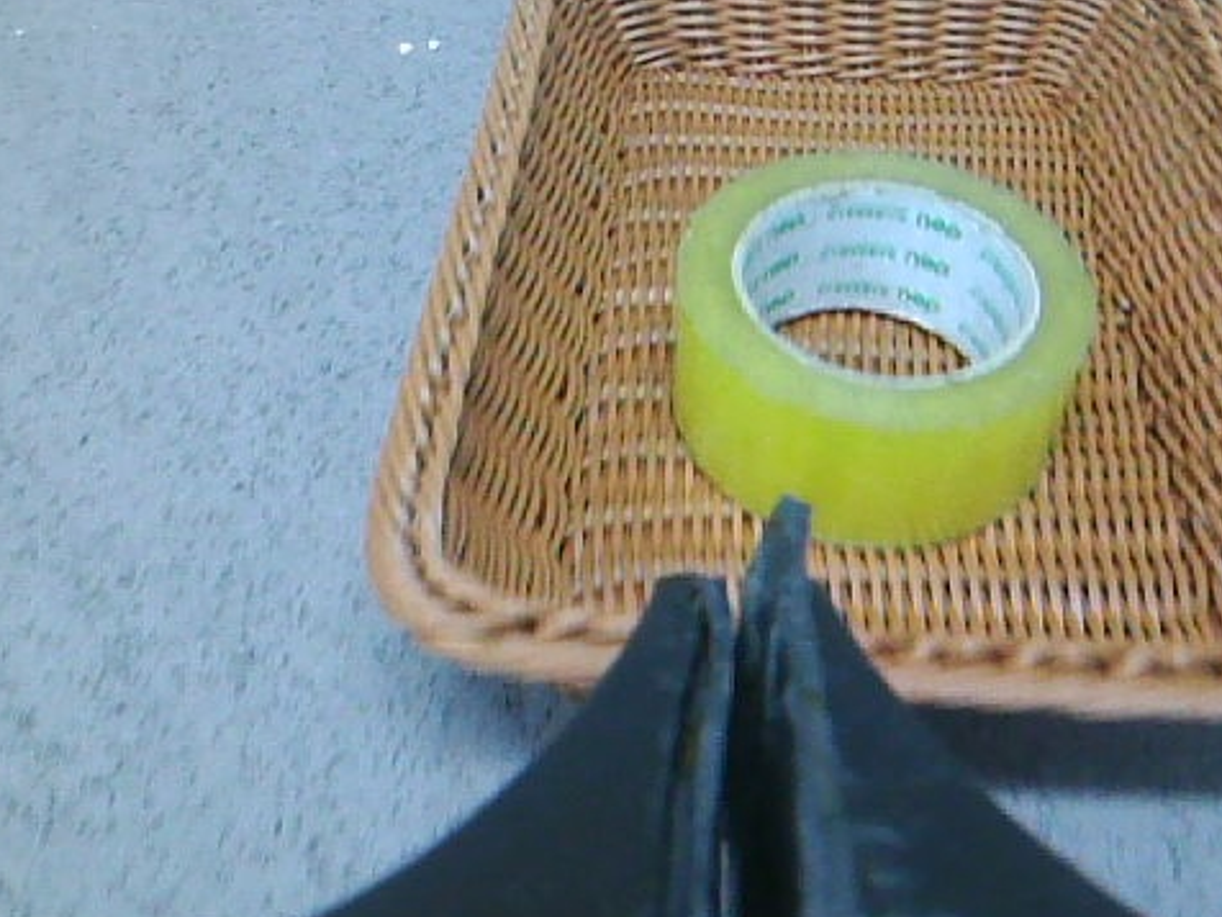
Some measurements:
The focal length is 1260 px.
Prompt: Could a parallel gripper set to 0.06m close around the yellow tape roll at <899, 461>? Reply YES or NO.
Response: NO

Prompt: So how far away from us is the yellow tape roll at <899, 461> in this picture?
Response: The depth is 30.1cm.

